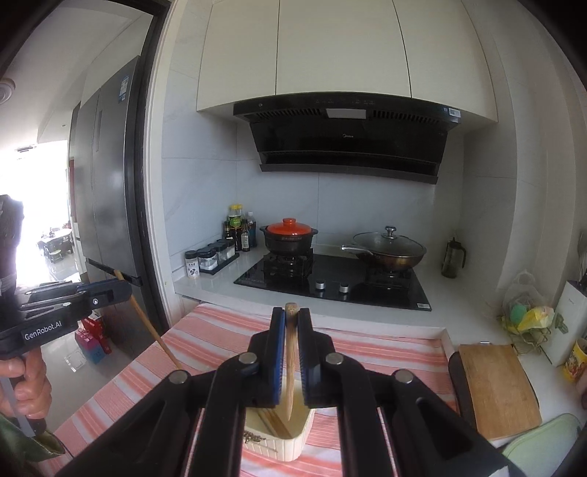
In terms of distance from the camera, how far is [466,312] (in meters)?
0.623

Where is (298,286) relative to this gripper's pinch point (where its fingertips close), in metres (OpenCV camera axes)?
(0.033, 0.087, 0.729)

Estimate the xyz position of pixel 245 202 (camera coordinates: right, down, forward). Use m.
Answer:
(-0.259, -0.300, 1.278)

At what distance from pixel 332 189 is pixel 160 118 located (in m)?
0.875

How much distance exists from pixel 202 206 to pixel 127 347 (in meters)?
1.206

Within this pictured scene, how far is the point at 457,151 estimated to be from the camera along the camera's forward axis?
0.838 m

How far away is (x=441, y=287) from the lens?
2.707 ft

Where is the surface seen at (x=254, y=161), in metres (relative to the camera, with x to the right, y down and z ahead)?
(-0.199, -0.519, 1.193)

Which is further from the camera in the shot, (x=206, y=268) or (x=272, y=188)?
(x=272, y=188)

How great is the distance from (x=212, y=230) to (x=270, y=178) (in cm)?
42.4

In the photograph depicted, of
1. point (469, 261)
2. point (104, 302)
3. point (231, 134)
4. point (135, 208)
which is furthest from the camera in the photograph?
point (231, 134)

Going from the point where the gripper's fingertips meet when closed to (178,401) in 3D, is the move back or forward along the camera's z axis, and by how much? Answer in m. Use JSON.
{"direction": "back", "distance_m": 0.079}

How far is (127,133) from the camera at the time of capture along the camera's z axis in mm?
635

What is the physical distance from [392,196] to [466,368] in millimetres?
875

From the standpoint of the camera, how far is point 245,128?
1142mm

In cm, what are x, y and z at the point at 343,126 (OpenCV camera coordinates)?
(22.7, -54.2, 82.9)

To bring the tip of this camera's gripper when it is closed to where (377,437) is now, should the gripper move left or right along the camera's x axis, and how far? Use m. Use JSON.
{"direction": "right", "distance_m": 0.020}

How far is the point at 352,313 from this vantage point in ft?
2.234

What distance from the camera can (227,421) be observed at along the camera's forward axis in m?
0.044

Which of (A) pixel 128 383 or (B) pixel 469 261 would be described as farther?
(B) pixel 469 261

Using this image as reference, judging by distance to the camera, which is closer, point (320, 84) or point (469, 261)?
point (320, 84)

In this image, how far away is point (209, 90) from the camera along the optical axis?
751mm

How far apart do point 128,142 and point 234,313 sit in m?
0.786

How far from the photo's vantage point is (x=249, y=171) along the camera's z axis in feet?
3.996

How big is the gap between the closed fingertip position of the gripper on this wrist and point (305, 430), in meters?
0.292

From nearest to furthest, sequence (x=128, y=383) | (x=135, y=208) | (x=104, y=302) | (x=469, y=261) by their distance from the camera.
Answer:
(x=104, y=302)
(x=128, y=383)
(x=135, y=208)
(x=469, y=261)

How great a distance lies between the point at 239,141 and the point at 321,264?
83.7 centimetres
